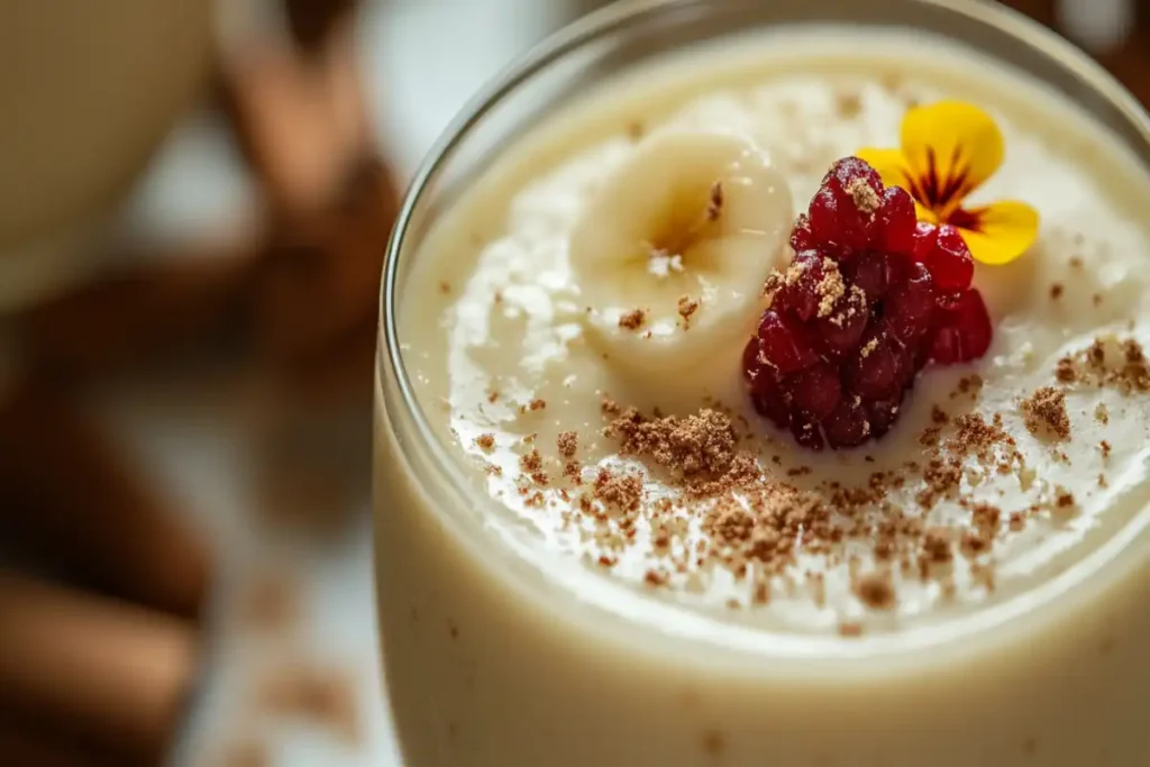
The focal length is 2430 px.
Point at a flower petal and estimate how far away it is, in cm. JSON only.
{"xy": [949, 152], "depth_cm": 22.6}
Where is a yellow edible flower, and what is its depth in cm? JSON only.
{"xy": [952, 177], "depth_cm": 22.5}
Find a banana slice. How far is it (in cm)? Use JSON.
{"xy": [680, 249], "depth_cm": 22.4}
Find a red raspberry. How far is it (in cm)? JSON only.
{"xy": [860, 312], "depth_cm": 20.3}
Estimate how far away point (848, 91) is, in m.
0.244
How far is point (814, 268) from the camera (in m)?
0.205
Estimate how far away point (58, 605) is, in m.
0.310
